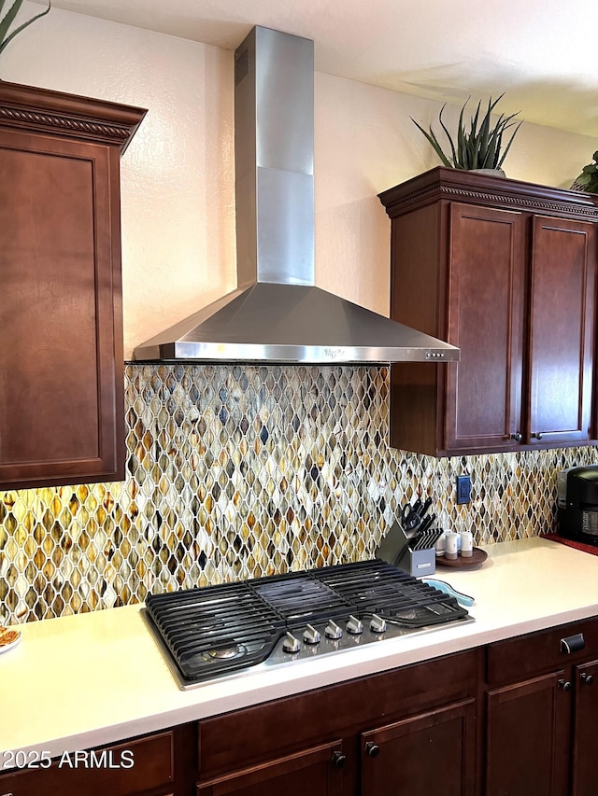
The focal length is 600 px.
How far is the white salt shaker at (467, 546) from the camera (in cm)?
242.8
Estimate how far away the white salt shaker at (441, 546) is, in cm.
249.4
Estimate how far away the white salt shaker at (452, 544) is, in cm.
239.6
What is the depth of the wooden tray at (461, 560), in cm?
234.6
